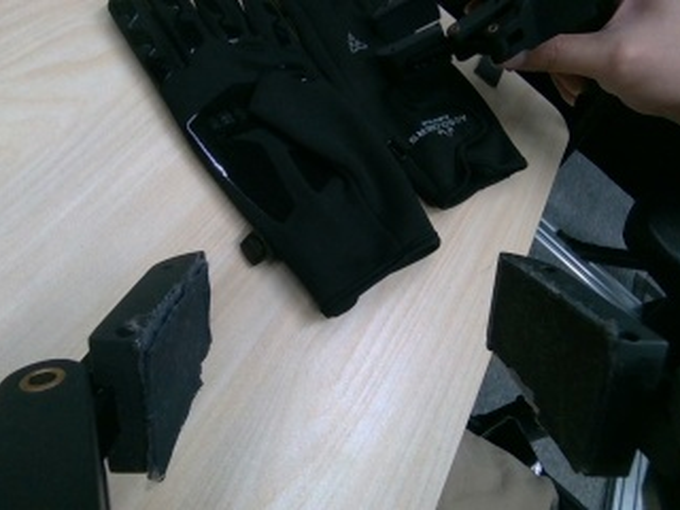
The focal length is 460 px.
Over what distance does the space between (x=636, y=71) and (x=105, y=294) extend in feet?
0.971

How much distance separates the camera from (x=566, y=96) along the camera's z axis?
0.307m

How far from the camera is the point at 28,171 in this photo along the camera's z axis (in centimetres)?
17.8

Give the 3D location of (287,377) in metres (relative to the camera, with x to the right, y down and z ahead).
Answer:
(-0.022, 0.051, 0.193)

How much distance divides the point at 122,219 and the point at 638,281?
5.146ft

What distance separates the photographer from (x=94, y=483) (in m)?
0.046

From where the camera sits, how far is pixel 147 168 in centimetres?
20.1

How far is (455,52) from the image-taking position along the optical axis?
0.268 meters

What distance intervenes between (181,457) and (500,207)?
22.9 centimetres

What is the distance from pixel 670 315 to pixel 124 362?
366mm

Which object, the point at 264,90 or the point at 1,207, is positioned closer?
the point at 1,207

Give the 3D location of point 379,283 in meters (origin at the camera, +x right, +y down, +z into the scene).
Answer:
(0.019, 0.014, 0.232)

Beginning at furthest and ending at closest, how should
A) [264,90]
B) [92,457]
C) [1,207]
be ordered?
1. [264,90]
2. [1,207]
3. [92,457]

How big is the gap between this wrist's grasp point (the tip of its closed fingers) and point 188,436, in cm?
10.0

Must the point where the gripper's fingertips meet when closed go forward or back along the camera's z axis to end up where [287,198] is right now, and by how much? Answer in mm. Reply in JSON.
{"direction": "forward", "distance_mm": 101}

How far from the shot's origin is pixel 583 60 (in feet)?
0.887

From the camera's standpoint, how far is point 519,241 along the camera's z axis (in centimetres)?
29.0

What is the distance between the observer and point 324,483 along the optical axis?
18.3cm

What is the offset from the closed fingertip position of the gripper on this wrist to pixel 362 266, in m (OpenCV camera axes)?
(0.008, -0.002, 0.097)

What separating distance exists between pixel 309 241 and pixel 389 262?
0.039m

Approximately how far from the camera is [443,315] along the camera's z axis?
24.1cm

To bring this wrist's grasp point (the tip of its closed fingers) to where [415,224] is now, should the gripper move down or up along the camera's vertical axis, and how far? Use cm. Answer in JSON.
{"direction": "up", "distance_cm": 2.3}

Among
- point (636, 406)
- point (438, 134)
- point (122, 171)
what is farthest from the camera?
point (438, 134)

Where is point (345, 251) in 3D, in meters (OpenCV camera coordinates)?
(0.002, -0.001, 0.212)

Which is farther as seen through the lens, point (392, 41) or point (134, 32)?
point (392, 41)

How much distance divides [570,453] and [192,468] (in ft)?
0.438
